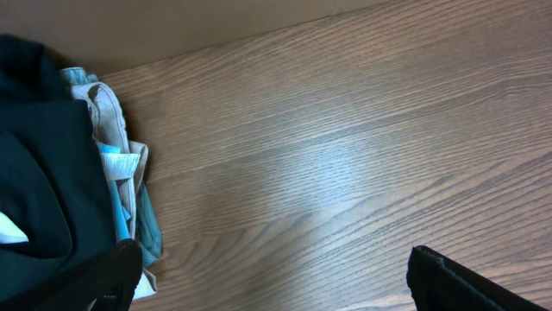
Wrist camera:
the beige garment at pixel (109,103) lateral offset from jaws (millimeters; positive means right):
-189
